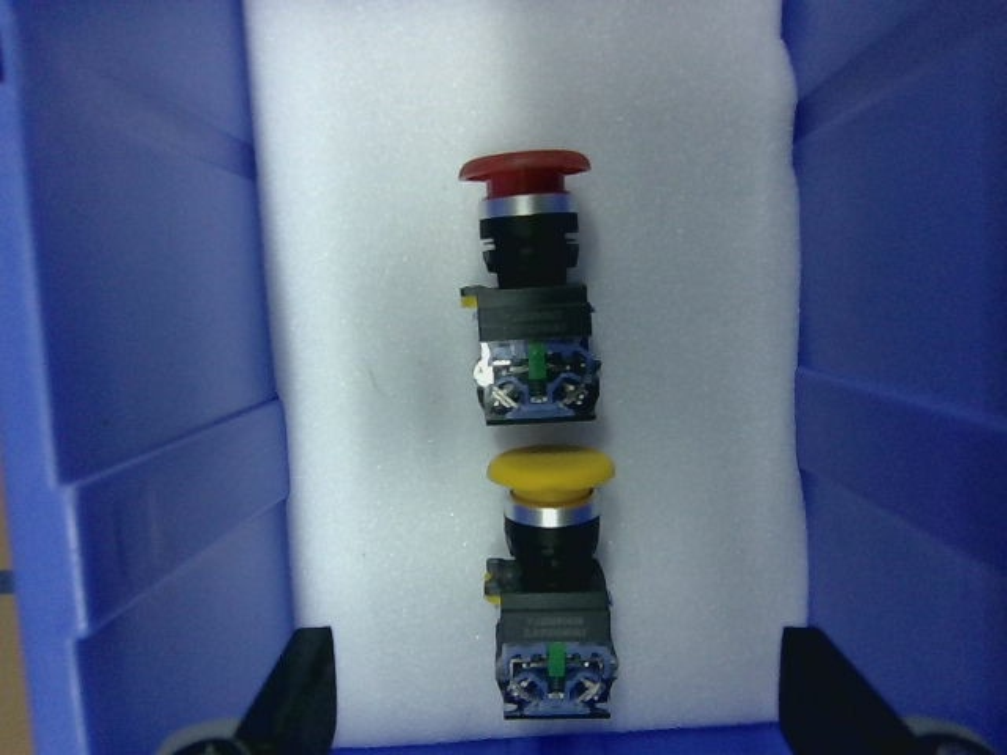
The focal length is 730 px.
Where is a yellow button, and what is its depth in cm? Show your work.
Position in the image: (546, 475)
Edge pixels: (488, 475), (612, 475)
Apparent size = 612 - 488 = 124 px
True size ≈ 3.8 cm
Distance = focal length * true size / apparent size = 730 * 3.8 / 124 = 22.4 cm
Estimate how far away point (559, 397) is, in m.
0.212
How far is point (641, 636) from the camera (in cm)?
24.6
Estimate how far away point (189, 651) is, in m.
0.179
